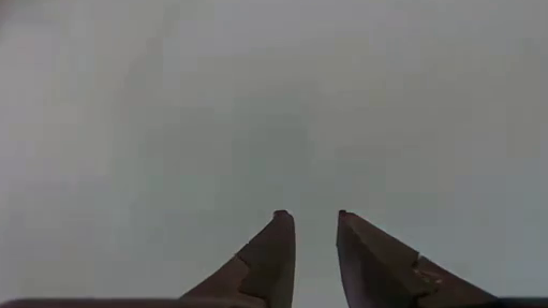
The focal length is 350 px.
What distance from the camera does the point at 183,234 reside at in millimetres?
140

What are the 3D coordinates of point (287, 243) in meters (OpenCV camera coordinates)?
(0.003, 0.021, 0.081)

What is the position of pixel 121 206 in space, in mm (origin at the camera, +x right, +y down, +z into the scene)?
(-60, 21, 138)

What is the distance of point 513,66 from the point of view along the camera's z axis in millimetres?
141

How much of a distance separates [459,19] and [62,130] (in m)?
0.161

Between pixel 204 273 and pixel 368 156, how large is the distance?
0.083m

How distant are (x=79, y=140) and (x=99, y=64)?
0.097 feet

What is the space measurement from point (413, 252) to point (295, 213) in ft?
0.232

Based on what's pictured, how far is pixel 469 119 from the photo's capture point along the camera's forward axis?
142mm

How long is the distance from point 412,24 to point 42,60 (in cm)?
14.2

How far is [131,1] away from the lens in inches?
5.19

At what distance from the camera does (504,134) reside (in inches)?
5.65

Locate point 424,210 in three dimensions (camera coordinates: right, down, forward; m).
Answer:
(0.064, 0.024, 0.145)

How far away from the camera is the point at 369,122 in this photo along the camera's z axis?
14.0cm

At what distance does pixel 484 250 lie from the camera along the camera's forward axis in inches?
5.83

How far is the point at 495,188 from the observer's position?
0.478 feet

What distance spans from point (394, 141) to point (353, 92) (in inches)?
1.03

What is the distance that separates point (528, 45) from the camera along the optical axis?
14.0 centimetres
